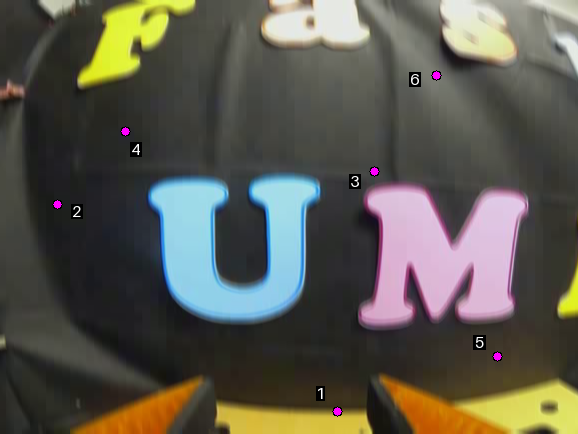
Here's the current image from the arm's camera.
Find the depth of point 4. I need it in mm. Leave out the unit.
605
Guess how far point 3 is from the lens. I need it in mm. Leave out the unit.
585
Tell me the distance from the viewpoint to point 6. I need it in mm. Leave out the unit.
570
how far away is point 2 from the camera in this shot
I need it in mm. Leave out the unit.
622
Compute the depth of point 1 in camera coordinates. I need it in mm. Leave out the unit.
664
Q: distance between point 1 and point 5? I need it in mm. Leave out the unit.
425
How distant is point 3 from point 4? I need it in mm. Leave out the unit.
522
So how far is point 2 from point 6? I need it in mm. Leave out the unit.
914
